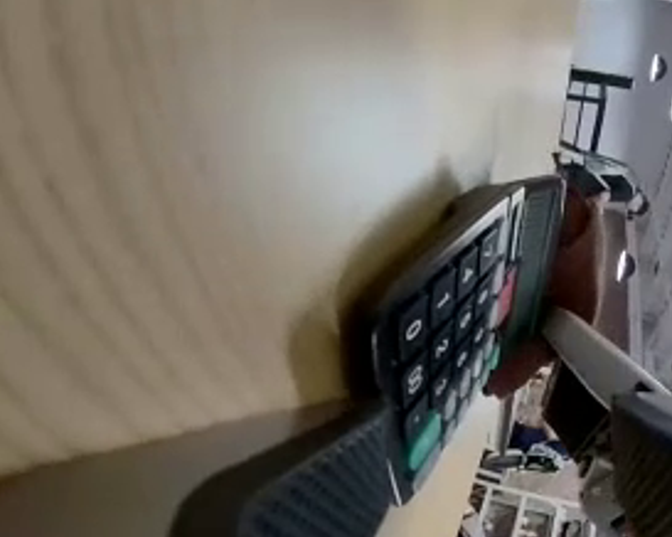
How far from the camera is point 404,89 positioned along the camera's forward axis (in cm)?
10.1

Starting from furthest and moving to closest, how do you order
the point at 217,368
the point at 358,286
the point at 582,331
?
the point at 582,331, the point at 358,286, the point at 217,368

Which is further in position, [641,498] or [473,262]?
[473,262]

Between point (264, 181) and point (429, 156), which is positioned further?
point (429, 156)

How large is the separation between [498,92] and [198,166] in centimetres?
18.1

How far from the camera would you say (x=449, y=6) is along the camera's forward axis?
0.340ft

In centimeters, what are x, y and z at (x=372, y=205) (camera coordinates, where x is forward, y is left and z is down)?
(10.8, -1.0, -1.8)

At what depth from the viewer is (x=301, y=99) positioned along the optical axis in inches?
2.85

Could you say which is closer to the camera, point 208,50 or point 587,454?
point 208,50

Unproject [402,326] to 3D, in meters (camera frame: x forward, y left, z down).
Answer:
(0.111, -0.019, 0.017)

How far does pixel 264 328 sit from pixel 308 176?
34 millimetres

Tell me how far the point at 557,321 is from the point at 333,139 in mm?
198

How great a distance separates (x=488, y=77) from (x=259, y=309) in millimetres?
156

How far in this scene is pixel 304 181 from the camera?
0.268 ft

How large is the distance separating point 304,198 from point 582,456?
0.251 meters

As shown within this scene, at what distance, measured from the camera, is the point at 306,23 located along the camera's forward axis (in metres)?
0.065

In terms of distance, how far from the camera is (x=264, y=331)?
86mm

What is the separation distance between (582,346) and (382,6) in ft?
0.700

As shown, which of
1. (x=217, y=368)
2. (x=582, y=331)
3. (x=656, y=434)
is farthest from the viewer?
(x=582, y=331)

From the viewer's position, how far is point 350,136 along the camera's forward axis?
0.293 feet

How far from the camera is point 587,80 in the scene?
10.018ft

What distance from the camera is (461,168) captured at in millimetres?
160

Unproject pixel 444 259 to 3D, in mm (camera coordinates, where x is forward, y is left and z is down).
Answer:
(121, -36, -3)
